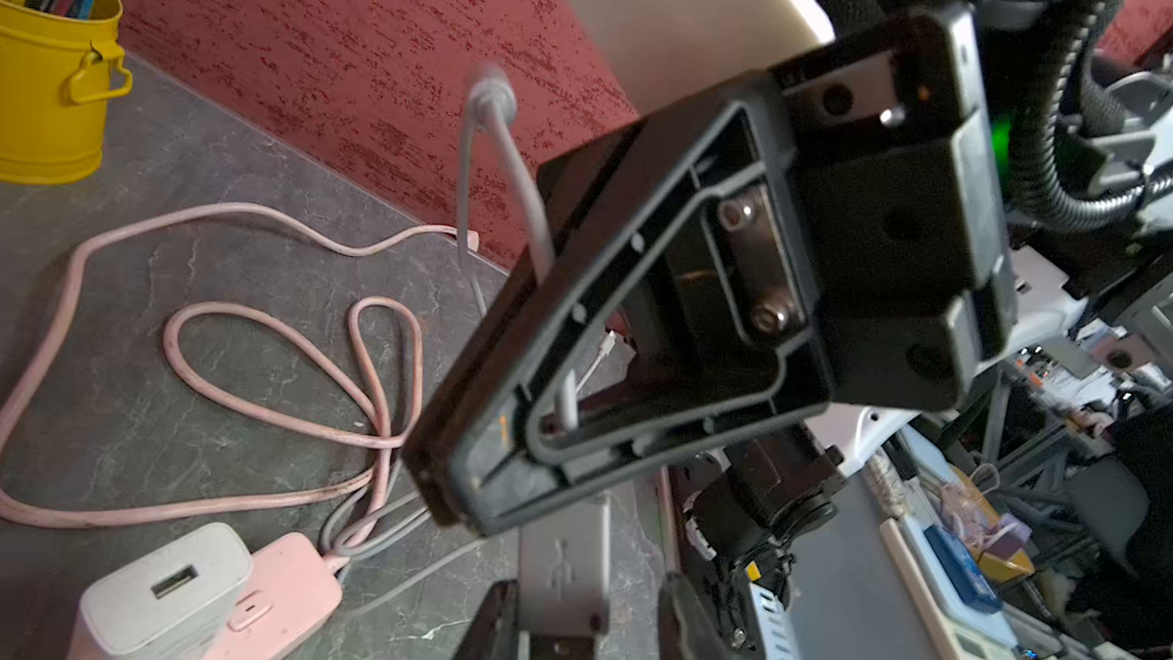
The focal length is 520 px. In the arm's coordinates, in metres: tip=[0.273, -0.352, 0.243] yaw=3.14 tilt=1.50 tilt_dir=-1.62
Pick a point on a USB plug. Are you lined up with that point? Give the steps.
USB plug: at (562, 565)
Spot straight below the gripper: (588, 600)
Offset right in the picture ~ -0.009 m
Offset up in the picture ~ 0.001 m
Picture right, in the arm's axes = (cos(yaw), sin(yaw)) = (cos(3.14), sin(3.14)) = (-1.000, 0.002)
Picture up, in the arm's axes = (-sin(yaw), cos(yaw)) = (-0.002, -1.000)
Move = offset right * picture right + offset up * picture up = -0.009 * (-1.000, 0.002) + 0.001 * (-0.002, -1.000) = (0.009, -0.001) m
Target = tip + move = (0.273, -0.352) + (0.009, -0.001) = (0.282, -0.353) m
Distance to move = sqrt(0.009**2 + (-0.001)**2) = 0.009 m
Lined up (within 0.02 m)? 0.009 < 0.02, so yes
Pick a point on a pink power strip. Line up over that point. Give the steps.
Pink power strip: at (289, 573)
Spot straight below the gripper: (588, 600)
Offset right in the picture ~ -0.049 m
Offset up in the picture ~ 0.100 m
Picture right, in the arm's axes = (cos(yaw), sin(yaw)) = (cos(3.14), sin(3.14)) = (-1.000, 0.002)
Picture up, in the arm's axes = (-sin(yaw), cos(yaw)) = (-0.002, -1.000)
Move = offset right * picture right + offset up * picture up = -0.049 * (-1.000, 0.002) + 0.100 * (-0.002, -1.000) = (0.049, -0.100) m
Target = tip + move = (0.273, -0.352) + (0.049, -0.100) = (0.322, -0.452) m
Distance to move = sqrt(0.049**2 + (-0.100)**2) = 0.111 m
Already lined up (within 0.02 m)? 0.111 >= 0.02, so no
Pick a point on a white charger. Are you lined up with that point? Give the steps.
White charger: at (158, 610)
Spot straight below the gripper: (588, 600)
Offset right in the picture ~ -0.082 m
Offset up in the picture ~ 0.044 m
Picture right, in the arm's axes = (cos(yaw), sin(yaw)) = (cos(3.14), sin(3.14)) = (-1.000, 0.002)
Picture up, in the arm's axes = (-sin(yaw), cos(yaw)) = (-0.002, -1.000)
Move = offset right * picture right + offset up * picture up = -0.082 * (-1.000, 0.002) + 0.044 * (-0.002, -1.000) = (0.082, -0.044) m
Target = tip + move = (0.273, -0.352) + (0.082, -0.044) = (0.355, -0.396) m
Distance to move = sqrt(0.082**2 + (-0.044)**2) = 0.093 m
Lined up (within 0.02 m)? 0.093 >= 0.02, so no
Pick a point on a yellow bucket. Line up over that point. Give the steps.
Yellow bucket: at (4, 77)
Spot straight below the gripper: (588, 600)
Offset right in the picture ~ -0.316 m
Offset up in the picture ~ 0.274 m
Picture right, in the arm's axes = (cos(yaw), sin(yaw)) = (cos(3.14), sin(3.14)) = (-1.000, 0.002)
Picture up, in the arm's axes = (-sin(yaw), cos(yaw)) = (-0.002, -1.000)
Move = offset right * picture right + offset up * picture up = -0.316 * (-1.000, 0.002) + 0.274 * (-0.002, -1.000) = (0.315, -0.275) m
Target = tip + move = (0.273, -0.352) + (0.315, -0.275) = (0.588, -0.627) m
Distance to move = sqrt(0.315**2 + (-0.275)**2) = 0.418 m
Already lined up (within 0.02 m)? 0.418 >= 0.02, so no
